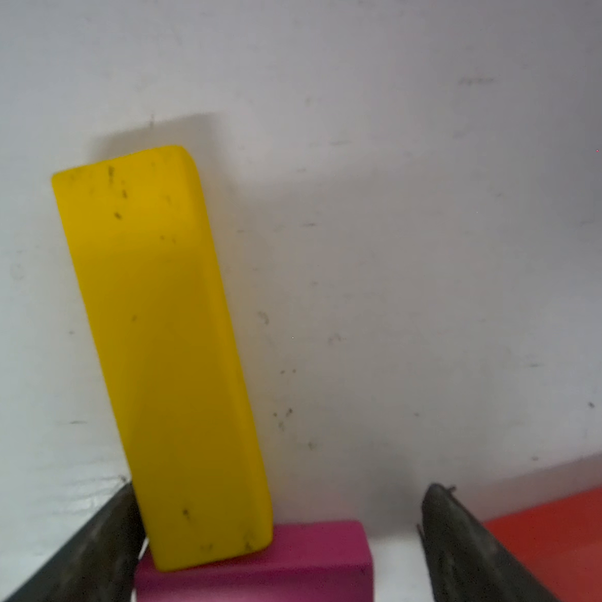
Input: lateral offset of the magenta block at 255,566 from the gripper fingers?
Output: left: 9 millimetres
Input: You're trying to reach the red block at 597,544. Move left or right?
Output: right
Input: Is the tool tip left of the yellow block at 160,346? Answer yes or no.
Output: no
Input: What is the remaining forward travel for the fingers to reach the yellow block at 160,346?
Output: 7 millimetres
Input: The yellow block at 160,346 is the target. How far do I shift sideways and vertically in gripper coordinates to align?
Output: left: 31 millimetres and up: 44 millimetres
